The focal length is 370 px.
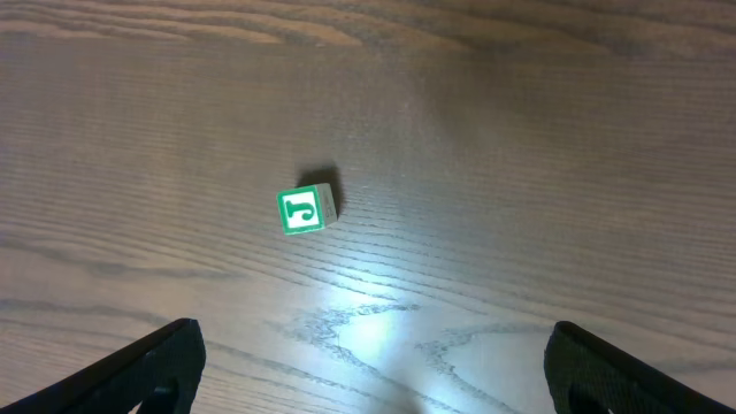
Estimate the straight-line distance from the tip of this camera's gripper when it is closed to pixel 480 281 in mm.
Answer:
185

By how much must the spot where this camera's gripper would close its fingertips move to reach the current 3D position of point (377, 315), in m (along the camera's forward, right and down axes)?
(0.185, 0.006, 0.047)

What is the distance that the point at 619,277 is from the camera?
24.4 cm

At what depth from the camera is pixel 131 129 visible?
303 mm

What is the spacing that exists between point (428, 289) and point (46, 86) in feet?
1.179

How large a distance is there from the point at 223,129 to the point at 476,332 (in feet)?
0.797

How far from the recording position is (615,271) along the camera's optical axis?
0.801ft

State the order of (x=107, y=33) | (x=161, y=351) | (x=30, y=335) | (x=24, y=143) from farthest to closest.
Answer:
(x=30, y=335) > (x=24, y=143) > (x=107, y=33) > (x=161, y=351)

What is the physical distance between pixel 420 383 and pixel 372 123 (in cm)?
19.6

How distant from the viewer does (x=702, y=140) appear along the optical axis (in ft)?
0.743

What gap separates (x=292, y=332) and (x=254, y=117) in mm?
170

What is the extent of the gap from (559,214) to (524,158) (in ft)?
0.144

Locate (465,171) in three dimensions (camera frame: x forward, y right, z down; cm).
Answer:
(25.7, 6.5, -2.5)

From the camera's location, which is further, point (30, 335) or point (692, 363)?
point (30, 335)

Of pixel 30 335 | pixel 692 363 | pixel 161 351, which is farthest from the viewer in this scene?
pixel 30 335

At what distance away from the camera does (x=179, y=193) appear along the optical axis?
301 millimetres

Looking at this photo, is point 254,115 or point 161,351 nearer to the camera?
point 161,351

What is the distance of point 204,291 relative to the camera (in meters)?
0.307

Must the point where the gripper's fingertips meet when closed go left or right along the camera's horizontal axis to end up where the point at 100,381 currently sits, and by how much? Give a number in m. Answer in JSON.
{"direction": "left", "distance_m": 0.045}

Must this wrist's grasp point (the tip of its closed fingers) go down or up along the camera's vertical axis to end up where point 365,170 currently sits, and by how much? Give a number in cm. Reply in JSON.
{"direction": "up", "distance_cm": 6.1}

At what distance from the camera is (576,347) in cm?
8.1

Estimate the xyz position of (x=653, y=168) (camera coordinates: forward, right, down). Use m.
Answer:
(0.233, 0.179, -0.025)

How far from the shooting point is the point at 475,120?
9.91 inches

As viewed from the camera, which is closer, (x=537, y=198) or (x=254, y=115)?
(x=537, y=198)

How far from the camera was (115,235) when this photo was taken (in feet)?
1.043

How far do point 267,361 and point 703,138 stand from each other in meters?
0.342

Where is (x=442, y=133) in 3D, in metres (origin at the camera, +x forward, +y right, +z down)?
(0.257, 0.049, -0.051)
